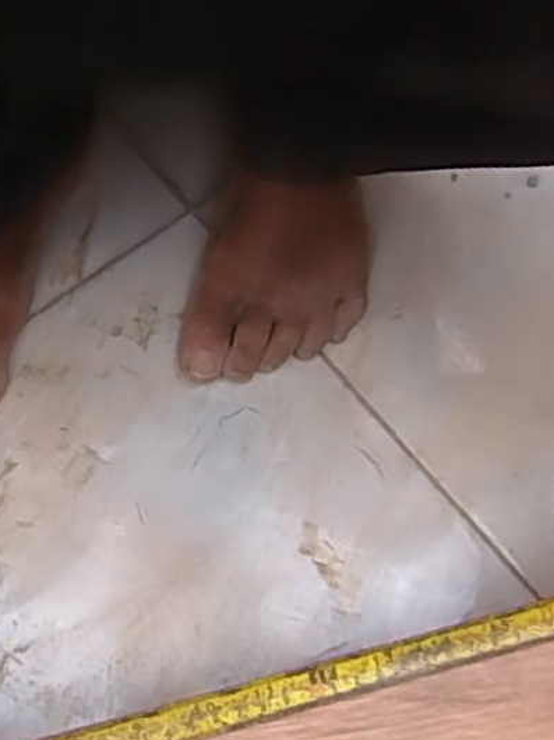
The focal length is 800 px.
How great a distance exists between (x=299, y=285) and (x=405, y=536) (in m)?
0.16

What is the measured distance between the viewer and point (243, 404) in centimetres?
48.5

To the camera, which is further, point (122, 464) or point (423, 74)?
point (122, 464)

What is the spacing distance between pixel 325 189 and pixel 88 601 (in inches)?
10.74

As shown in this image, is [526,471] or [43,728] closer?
[43,728]

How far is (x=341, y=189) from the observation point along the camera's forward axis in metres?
0.49

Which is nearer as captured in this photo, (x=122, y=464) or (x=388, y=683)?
(x=388, y=683)

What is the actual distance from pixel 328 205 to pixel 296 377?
0.328 feet

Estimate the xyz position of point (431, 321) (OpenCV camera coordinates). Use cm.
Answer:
(9.4, -2.7, 52.2)

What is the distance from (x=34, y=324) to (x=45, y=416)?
0.200ft

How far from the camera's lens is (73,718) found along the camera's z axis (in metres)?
0.40

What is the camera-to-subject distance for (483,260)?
21.29 inches

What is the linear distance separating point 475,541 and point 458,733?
15.9 cm

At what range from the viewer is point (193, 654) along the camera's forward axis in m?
0.42

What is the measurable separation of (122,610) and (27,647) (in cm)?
5.6

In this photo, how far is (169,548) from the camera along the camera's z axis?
1.466ft

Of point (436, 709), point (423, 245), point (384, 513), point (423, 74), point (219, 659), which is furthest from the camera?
point (423, 245)

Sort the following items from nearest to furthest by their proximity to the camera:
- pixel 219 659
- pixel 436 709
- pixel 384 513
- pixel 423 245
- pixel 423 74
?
pixel 436 709
pixel 423 74
pixel 219 659
pixel 384 513
pixel 423 245

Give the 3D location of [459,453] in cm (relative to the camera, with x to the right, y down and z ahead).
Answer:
(10.7, 5.1, 49.0)

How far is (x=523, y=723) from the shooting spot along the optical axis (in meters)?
0.33

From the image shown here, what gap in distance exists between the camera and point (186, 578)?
1.446 ft

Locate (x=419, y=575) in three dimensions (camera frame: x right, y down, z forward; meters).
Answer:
(0.080, 0.118, 0.455)

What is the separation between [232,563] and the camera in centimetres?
44.8
